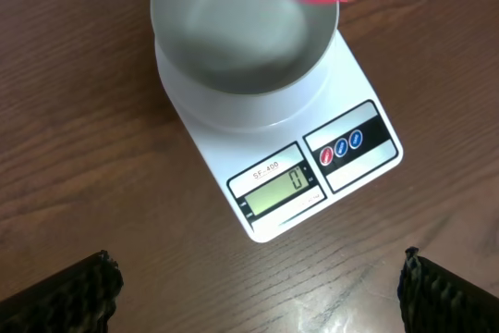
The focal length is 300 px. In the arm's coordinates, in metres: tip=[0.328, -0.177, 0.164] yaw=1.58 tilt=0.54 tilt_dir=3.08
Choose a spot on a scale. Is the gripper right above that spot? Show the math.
Scale: pixel (281, 147)
Spot straight below the gripper: (251, 223)
Gap right in the image ≈ 0.025 m
Gap up in the image ≈ 0.063 m
Image right, in the arm's axes = (cos(yaw), sin(yaw)) = (cos(1.58), sin(1.58)) = (-0.009, 1.000)
Image up, in the arm's axes = (-sin(yaw), cos(yaw)) = (-1.000, -0.009)
Move = gap right × image right + gap up × image up = 0.025 × (-0.009, 1.000) + 0.063 × (-1.000, -0.009) = (-0.063, 0.024) m
Target = tip + move = (0.328, -0.177) + (-0.063, 0.024) = (0.265, -0.153) m
Length of the move = √((-0.063)² + 0.024²) = 0.067 m
Lined up (within 0.02 m)? 0.067 ≥ 0.02, so no
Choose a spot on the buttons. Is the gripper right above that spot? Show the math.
Buttons: pixel (342, 147)
Spot straight below the gripper: (251, 223)
Gap right in the image ≈ 0.077 m
Gap up in the image ≈ 0.064 m
Image right, in the arm's axes = (cos(yaw), sin(yaw)) = (cos(1.58), sin(1.58)) = (-0.009, 1.000)
Image up, in the arm's axes = (-sin(yaw), cos(yaw)) = (-1.000, -0.009)
Move = gap right × image right + gap up × image up = 0.077 × (-0.009, 1.000) + 0.064 × (-1.000, -0.009) = (-0.065, 0.076) m
Target = tip + move = (0.328, -0.177) + (-0.065, 0.076) = (0.263, -0.101) m
Length of the move = √((-0.065)² + 0.076²) = 0.100 m
Lined up (within 0.02 m)? 0.100 ≥ 0.02, so no
